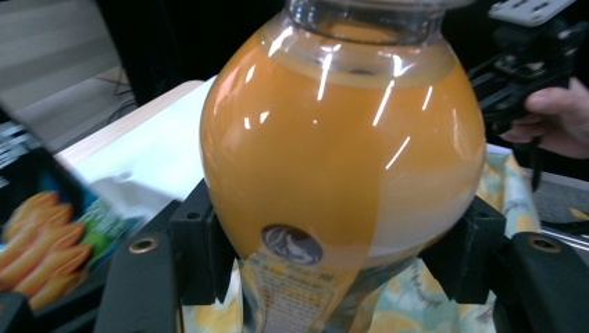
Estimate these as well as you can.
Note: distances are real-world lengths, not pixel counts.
Quick check: how far is the spot at pixel (581, 126) from the spot at pixel (343, 240)?
Answer:
The straight-line distance between the spot at pixel (581, 126) and the spot at pixel (343, 240) is 34.2 cm.
Can you tell how much farther the camera is from the spot at pixel (65, 212) than from the spot at pixel (343, 240)?
Answer:
With the spot at pixel (343, 240) set to zero depth, the spot at pixel (65, 212) sits at 15.4 cm.
Can you tell me whether the spot at pixel (525, 53) or the spot at pixel (63, 86) is closer to the camera?
Answer:
Weighing the spot at pixel (525, 53) against the spot at pixel (63, 86) for camera distance, the nearer is the spot at pixel (525, 53).
Compute the depth of the spot at pixel (581, 126) in camera coordinates.
Answer:
Along the camera's viewing axis, the spot at pixel (581, 126) is 27.7 cm out.
dist the spot at pixel (525, 53) to the spot at pixel (63, 86)?
Answer:
The actual distance between the spot at pixel (525, 53) and the spot at pixel (63, 86) is close to 172.7 cm.
please estimate depth for the spot at pixel (171, 85)
Answer:
The distance from the camera to the spot at pixel (171, 85) comes out to 139.6 cm.
Find the depth of the spot at pixel (97, 88).
Answer:
The camera is separated from the spot at pixel (97, 88) by 182.7 cm.
Based on this photo, what's the distance between the spot at pixel (97, 88) and the spot at pixel (65, 212)?
Answer:
The Euclidean distance from the spot at pixel (97, 88) to the spot at pixel (65, 212) measures 198.6 cm.
